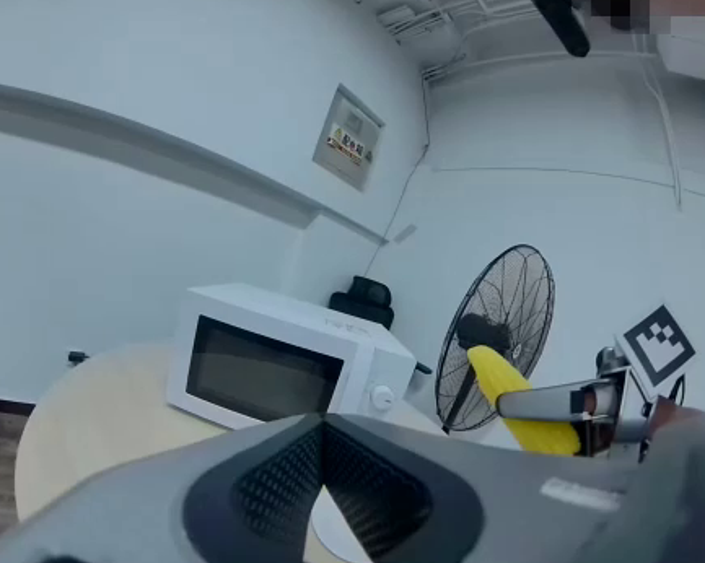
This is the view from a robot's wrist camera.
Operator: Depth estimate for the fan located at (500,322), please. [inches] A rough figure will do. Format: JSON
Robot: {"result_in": 38}
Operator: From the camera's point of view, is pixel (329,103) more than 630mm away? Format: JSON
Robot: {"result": true}
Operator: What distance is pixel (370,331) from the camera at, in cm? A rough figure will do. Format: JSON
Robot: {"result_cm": 54}
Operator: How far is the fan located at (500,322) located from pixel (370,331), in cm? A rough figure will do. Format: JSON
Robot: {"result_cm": 71}
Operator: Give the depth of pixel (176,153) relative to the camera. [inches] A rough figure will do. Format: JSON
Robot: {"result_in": 36}
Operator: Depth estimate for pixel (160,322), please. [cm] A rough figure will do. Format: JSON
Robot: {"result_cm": 100}
